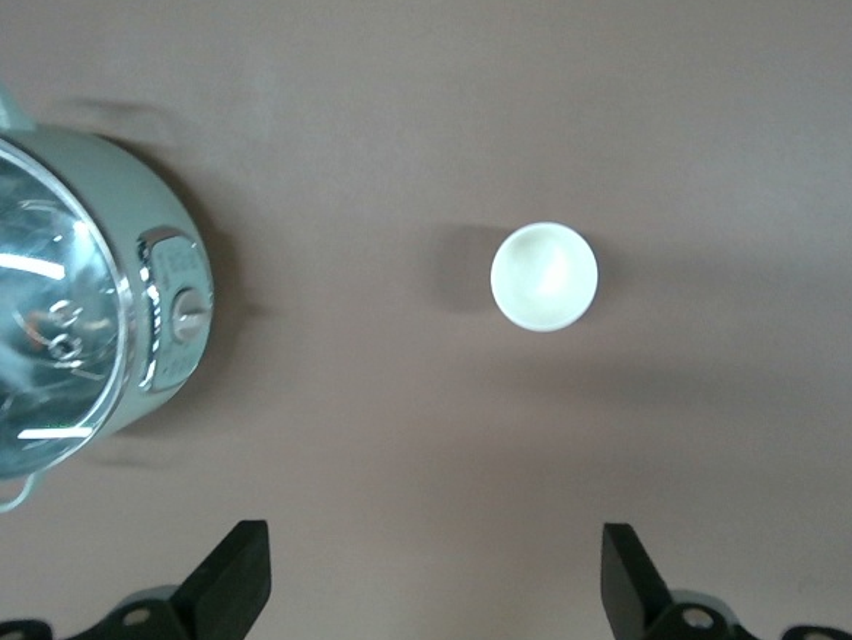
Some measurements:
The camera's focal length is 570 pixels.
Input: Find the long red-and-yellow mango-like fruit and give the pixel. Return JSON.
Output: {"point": null}
Input: lateral/vertical alignment correction for the cooker located at (x=146, y=305)
[mm] Return JSON. Use signs: + is right and up.
Output: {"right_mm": -207, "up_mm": 67}
